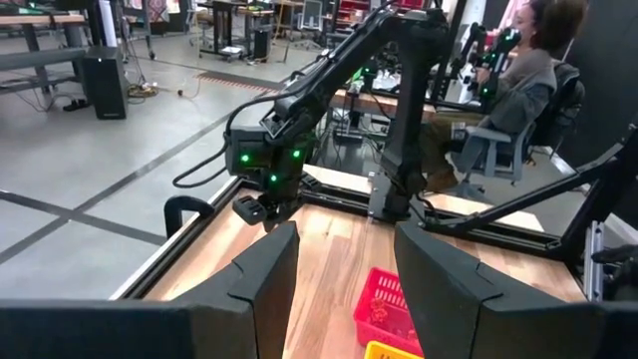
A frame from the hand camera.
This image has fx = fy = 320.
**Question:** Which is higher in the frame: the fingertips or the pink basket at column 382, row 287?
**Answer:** The fingertips

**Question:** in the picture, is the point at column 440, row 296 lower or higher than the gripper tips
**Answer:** Lower

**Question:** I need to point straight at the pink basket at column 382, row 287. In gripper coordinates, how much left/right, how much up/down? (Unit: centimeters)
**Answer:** Right by 8.7 centimeters; down by 28.2 centimeters

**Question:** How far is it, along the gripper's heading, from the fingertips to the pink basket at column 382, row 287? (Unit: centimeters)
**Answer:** 33.4 centimeters

